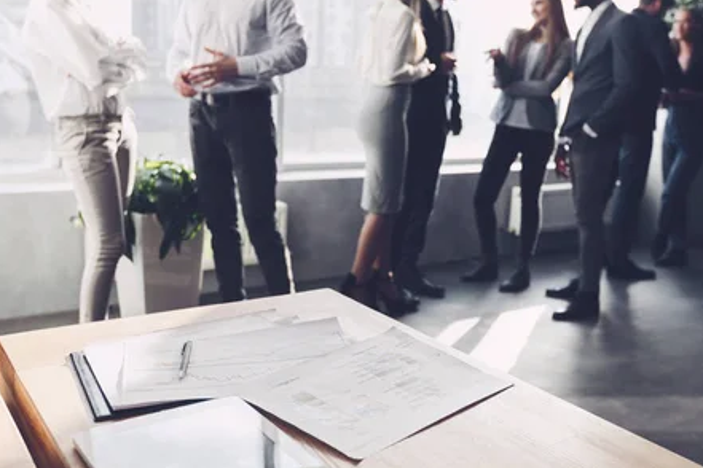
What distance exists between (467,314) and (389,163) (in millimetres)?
813

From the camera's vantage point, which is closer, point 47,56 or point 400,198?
point 47,56

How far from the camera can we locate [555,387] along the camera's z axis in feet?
9.31

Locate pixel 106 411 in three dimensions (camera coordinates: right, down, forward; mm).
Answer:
(-292, 211, 993)

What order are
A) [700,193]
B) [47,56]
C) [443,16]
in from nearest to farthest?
[47,56], [443,16], [700,193]

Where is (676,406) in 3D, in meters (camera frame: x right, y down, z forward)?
(1.09, 0.58, 2.72)

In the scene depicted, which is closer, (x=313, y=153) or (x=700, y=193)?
(x=313, y=153)

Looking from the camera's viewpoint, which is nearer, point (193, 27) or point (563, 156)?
point (193, 27)

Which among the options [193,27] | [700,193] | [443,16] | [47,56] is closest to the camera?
[47,56]

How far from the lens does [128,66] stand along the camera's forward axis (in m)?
2.72

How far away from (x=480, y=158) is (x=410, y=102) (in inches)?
59.2

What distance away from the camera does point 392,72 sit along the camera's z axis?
10.6 feet

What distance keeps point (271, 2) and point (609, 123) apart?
145 cm

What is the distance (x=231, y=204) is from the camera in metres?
3.09

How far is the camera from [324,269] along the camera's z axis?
165 inches

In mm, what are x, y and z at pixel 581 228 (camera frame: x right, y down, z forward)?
(994, -24, 3507)

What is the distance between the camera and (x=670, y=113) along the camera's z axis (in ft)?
15.6

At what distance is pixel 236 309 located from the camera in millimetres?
1404

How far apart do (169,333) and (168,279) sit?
6.68ft

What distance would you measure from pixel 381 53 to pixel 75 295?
165 cm

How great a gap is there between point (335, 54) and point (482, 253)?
1315mm

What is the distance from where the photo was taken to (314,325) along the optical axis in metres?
1.28

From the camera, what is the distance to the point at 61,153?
107 inches
